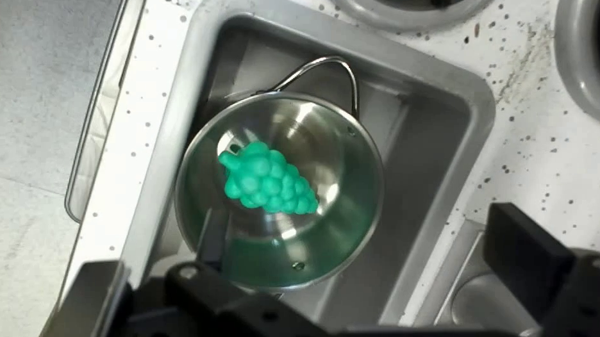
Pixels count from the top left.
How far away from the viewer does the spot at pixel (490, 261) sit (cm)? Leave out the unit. 16.2
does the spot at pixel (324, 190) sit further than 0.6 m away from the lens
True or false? False
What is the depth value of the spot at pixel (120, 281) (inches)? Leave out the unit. 4.2
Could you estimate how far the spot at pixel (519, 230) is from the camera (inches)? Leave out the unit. 5.6
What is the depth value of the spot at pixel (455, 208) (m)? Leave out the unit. 0.295
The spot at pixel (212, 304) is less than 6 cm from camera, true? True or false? False
